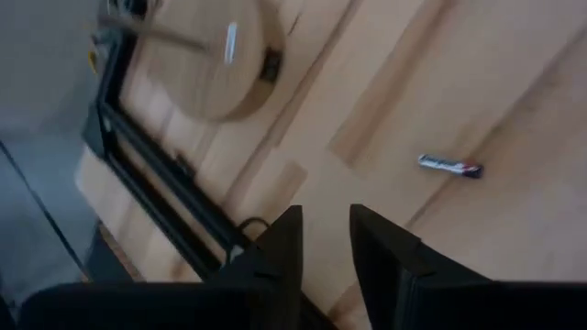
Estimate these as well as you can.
Question: In this picture, how far from the camera is the spot at (249, 87) (metres)? Roughly is fine. Leave out the unit.
Answer: 0.27

Question: which is nearer, the spot at (177, 103) or the spot at (407, 78)
Answer: spot at (407, 78)

Question: which one is more distant the spot at (569, 224) or the spot at (216, 65)
Answer: spot at (216, 65)

Question: What distance is the spot at (327, 204) from the camera at (metres)? Roughly is fine. Leave out the unit.
Answer: 0.28

Question: Compute the depth of the spot at (204, 15) in camera coordinates. Answer in metres. Roughly is fine. Leave out the unit.
Answer: 0.28

Question: Determine the distance from the spot at (407, 78) to the spot at (569, 224). Answer in metres. Roughly is fine. Leave out the unit.
Answer: 0.15

